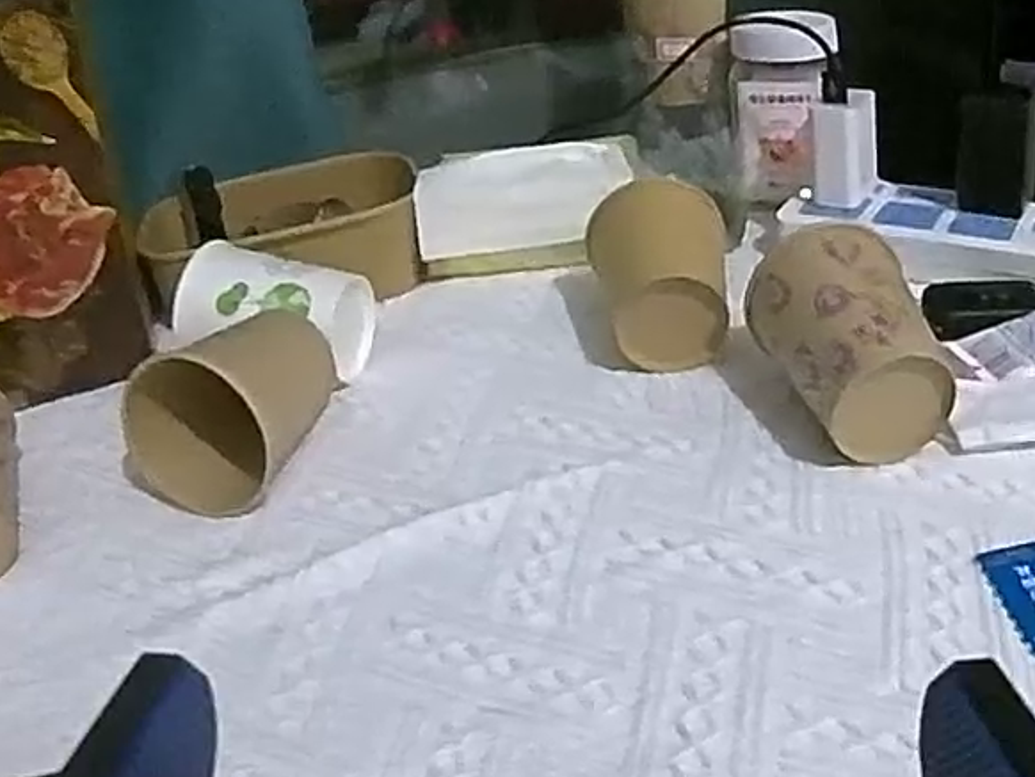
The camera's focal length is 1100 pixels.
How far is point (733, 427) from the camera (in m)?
0.46
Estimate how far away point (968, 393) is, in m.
0.43
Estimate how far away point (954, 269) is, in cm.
53.0
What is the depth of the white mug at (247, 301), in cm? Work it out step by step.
Actual size ≈ 10.0 cm
Edge pixels: (178, 284), (375, 335)
Size in pixels = √((375 − 178)² + (335 − 284)²) = 203 px
Depth = focal length × actual size / size in pixels = 1100 × 10.0 / 203 = 54.2 cm
